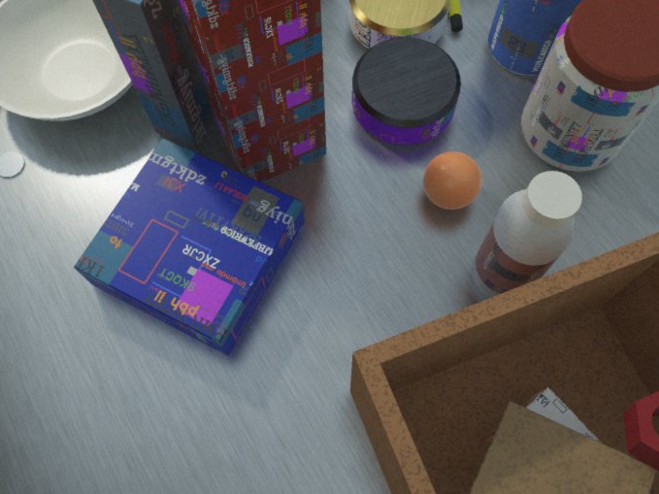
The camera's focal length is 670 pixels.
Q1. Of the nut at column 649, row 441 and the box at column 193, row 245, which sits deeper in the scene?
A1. the box

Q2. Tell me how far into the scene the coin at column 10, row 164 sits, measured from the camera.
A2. 54.0 centimeters

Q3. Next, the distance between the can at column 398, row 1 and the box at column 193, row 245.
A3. 26.6 centimeters

